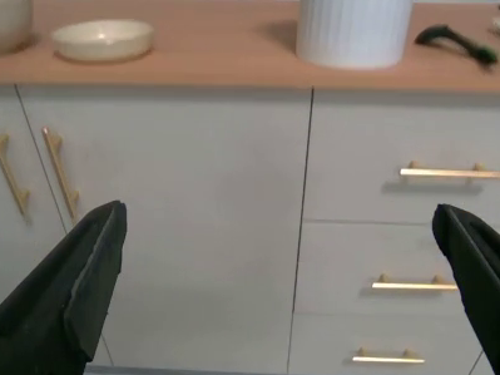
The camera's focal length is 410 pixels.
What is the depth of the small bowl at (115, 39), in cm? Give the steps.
Real size ≈ 11.3 cm
Edge pixels: (56, 43), (152, 38)
Apparent size = √((152 - 56)² + (43 - 38)²) = 96 px
Depth = focal length · real size / apparent size = 410 · 11.3 / 96 = 48.3 cm
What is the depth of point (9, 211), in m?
0.635
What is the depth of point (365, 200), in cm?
58.2
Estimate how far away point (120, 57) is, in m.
0.498
